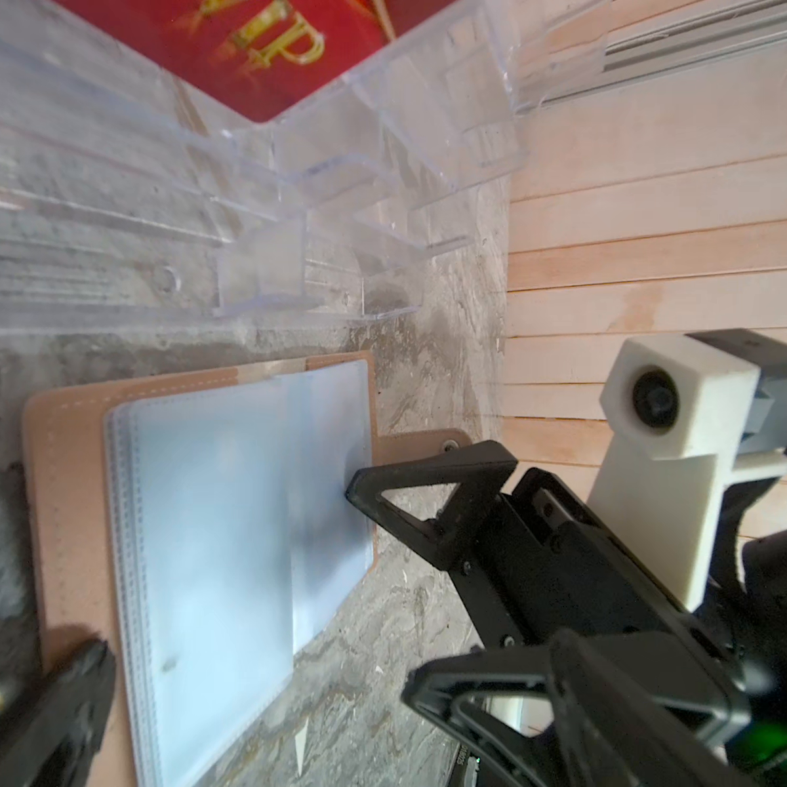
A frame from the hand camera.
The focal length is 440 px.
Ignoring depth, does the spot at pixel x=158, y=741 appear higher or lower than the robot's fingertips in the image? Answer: The spot at pixel x=158, y=741 is lower in the image.
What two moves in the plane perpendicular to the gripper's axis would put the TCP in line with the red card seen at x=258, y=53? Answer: Go 13 mm left and 105 mm up.
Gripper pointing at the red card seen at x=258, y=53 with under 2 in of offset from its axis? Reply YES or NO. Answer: NO
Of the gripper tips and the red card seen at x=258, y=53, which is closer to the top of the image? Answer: The red card seen at x=258, y=53 is closer to the top edge than the gripper tips.
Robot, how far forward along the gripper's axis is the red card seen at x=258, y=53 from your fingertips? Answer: 38 mm in the pointing direction.
